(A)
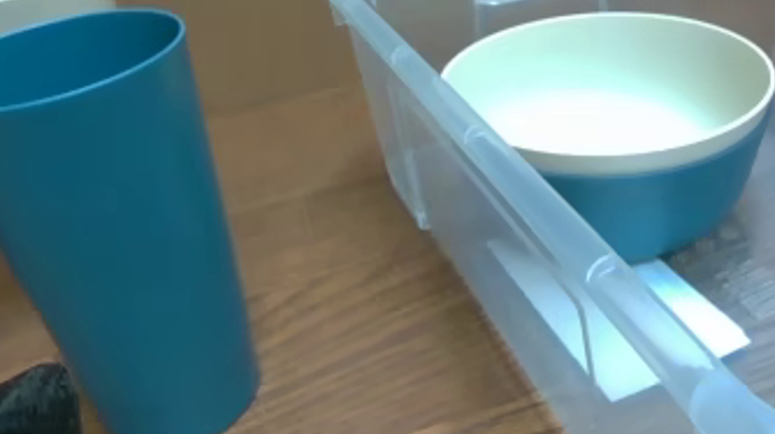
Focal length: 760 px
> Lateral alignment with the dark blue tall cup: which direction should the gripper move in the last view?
left
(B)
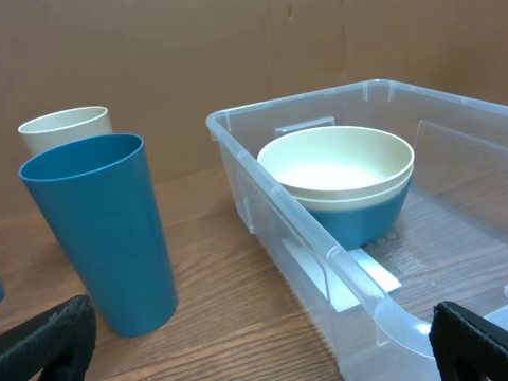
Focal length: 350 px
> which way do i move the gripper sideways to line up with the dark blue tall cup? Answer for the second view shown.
left
